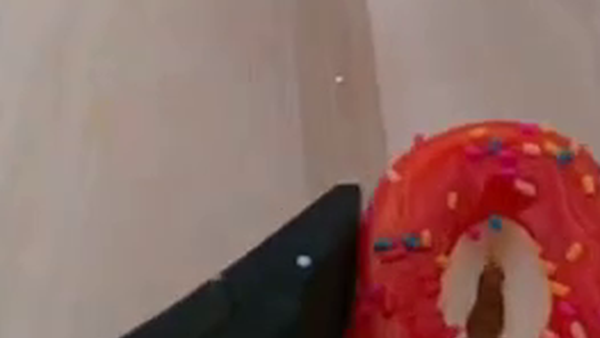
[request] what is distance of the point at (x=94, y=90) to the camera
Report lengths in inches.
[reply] 5.5 in, roughly.
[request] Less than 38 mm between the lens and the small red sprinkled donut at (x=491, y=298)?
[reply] no
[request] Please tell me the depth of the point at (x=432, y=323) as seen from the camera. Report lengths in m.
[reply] Estimated at 0.087 m.
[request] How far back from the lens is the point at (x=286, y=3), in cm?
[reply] The camera is 14.5 cm from the point at (x=286, y=3).
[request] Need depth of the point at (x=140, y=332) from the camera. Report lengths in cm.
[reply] Roughly 6.9 cm.
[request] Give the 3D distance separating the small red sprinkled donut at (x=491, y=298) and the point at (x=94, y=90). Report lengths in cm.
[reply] My estimate is 8.4 cm.
